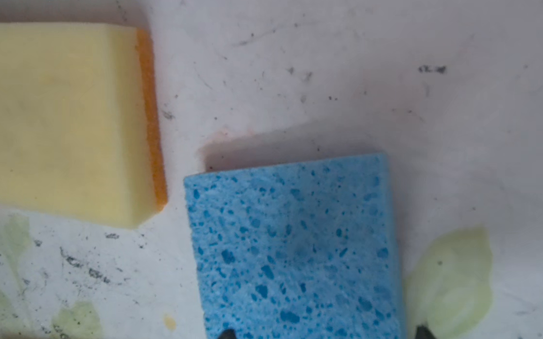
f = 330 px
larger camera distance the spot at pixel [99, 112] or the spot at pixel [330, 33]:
the spot at pixel [99, 112]
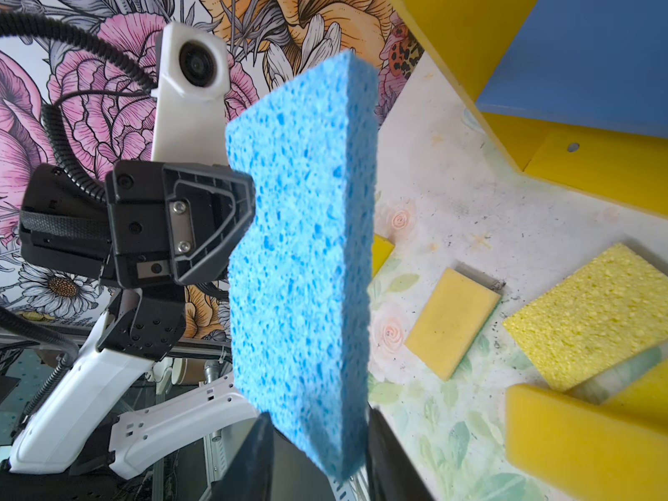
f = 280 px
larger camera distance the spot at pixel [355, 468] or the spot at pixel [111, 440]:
the spot at pixel [111, 440]
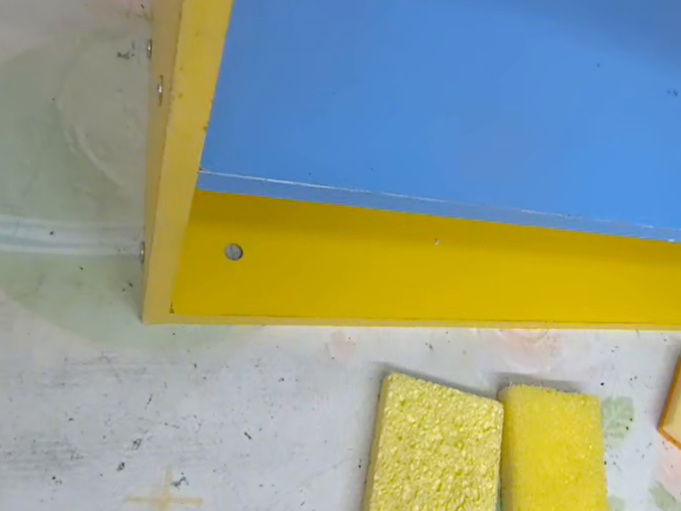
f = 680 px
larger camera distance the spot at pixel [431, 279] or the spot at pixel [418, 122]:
the spot at pixel [431, 279]
